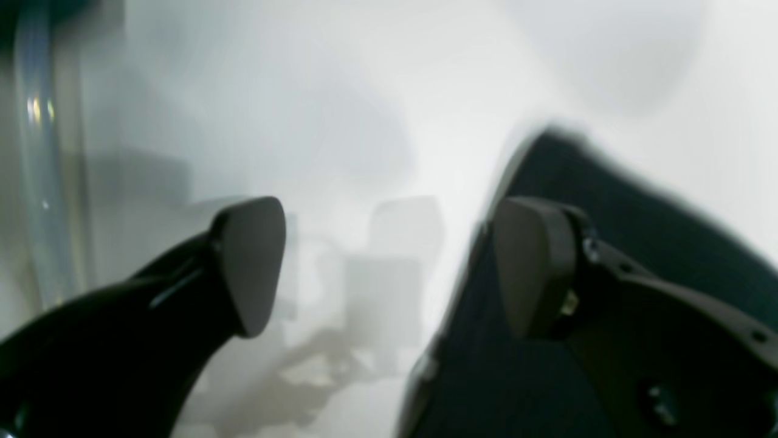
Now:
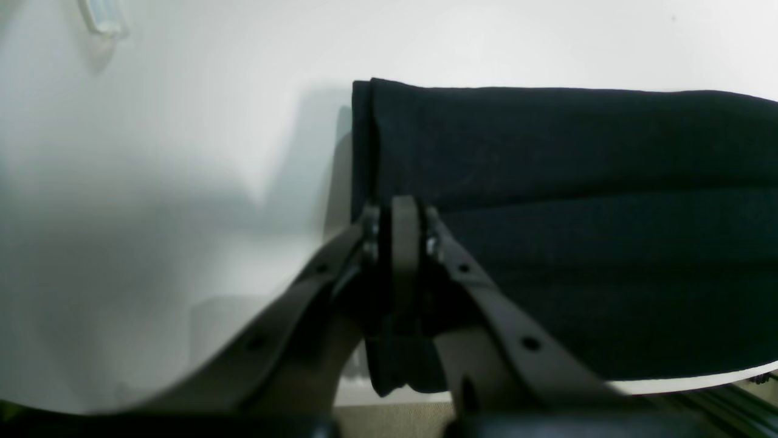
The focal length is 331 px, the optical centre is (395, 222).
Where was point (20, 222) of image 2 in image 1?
out of view
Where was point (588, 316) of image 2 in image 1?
out of view
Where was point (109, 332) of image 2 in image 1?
out of view
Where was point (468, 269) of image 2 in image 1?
on the gripper
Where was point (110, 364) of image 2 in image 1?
out of view
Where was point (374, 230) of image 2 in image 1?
on the gripper
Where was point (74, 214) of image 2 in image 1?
out of view
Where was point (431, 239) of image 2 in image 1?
on the gripper
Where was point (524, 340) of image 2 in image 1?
on the gripper
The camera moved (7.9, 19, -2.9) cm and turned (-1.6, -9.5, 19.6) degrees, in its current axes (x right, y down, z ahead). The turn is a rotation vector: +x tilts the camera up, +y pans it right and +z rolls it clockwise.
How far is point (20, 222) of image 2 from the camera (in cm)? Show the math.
Match in image 1: out of view, so can't triangulate
Estimated depth ≈ 20.6 cm
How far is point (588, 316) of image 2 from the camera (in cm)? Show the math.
Match in image 1: out of view, so can't triangulate
Estimated depth ≈ 19.1 cm
